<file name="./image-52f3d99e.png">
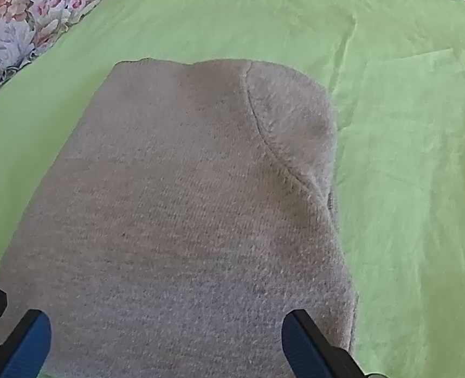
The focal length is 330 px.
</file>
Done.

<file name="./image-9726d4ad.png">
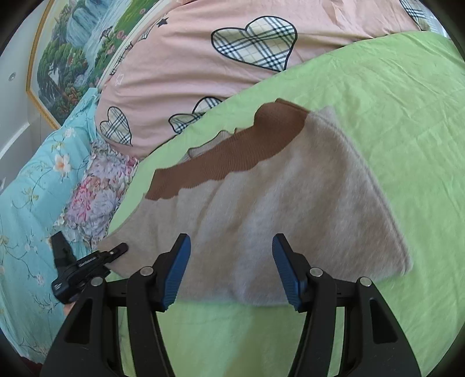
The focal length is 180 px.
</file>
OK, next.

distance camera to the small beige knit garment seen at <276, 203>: 18.9 centimetres.
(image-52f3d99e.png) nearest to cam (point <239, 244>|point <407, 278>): Point <239, 244>.
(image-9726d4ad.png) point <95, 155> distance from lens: 64.5 centimetres.
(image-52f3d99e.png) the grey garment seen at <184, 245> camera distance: 19.1 centimetres.
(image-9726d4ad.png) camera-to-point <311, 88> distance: 31.3 centimetres.
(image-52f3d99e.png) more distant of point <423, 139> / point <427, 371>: Point <423, 139>.
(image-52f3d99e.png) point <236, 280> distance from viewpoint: 17.9 centimetres.
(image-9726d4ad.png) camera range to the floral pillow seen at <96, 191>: 62.6 centimetres.
